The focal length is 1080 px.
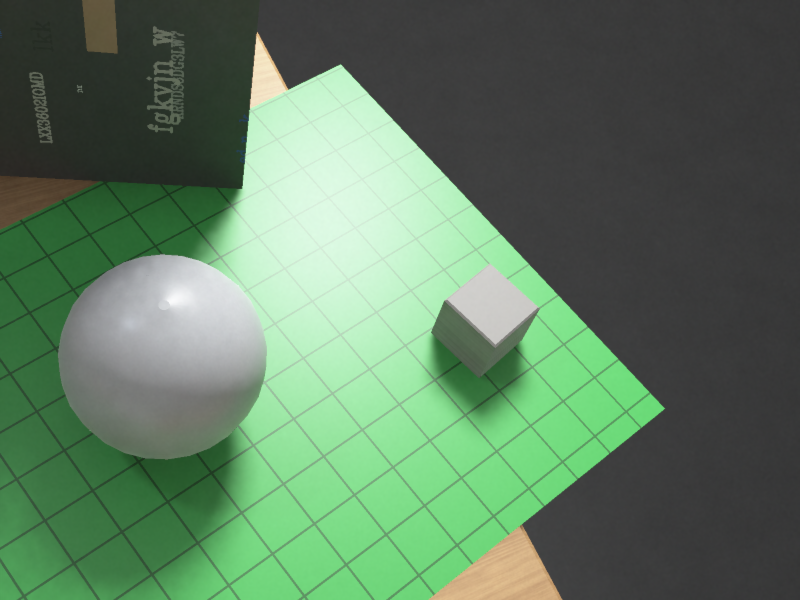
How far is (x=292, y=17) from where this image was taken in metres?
1.687

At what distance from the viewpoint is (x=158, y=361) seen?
12.65 inches

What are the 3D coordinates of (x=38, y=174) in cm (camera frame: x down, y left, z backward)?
(-4.9, 14.0, -41.8)

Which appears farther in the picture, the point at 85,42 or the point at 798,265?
the point at 798,265

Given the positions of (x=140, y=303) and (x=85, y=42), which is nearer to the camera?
(x=140, y=303)

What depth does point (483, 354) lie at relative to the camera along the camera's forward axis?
0.397 m

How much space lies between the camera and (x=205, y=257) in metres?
0.416

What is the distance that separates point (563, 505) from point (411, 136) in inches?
23.40

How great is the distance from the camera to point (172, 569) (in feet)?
1.157

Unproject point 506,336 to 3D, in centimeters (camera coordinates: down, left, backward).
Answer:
(1.3, -3.9, -39.1)

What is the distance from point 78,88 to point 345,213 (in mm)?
116

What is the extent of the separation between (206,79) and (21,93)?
6.5cm

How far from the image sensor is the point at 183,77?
1.236ft

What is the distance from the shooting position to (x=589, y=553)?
1317mm

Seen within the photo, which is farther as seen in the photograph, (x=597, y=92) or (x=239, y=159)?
(x=597, y=92)

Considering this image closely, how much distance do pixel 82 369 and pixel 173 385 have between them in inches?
1.14

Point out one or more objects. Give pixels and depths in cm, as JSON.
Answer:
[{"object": "ball", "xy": [162, 357], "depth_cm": 32.2}]

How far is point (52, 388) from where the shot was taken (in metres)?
0.377
